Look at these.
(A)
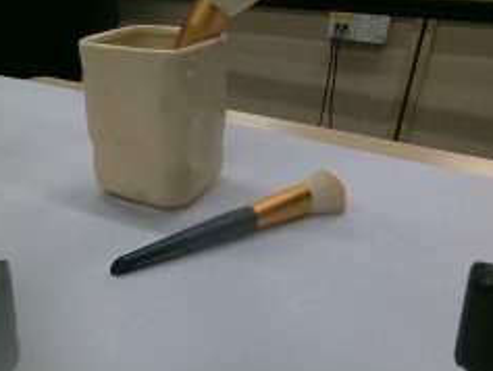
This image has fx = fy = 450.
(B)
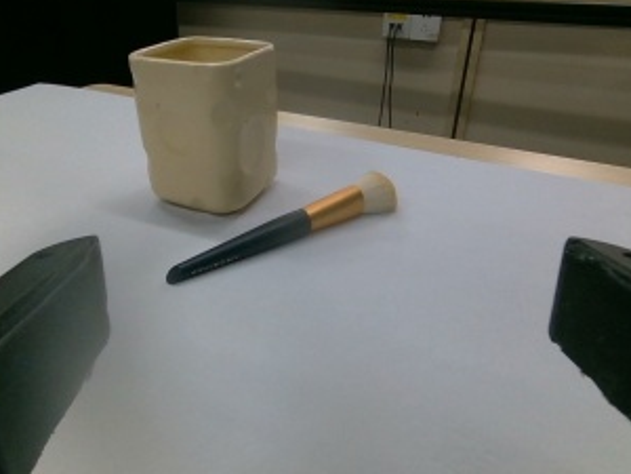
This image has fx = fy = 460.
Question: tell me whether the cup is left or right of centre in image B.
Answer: left

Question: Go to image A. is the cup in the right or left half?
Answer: left

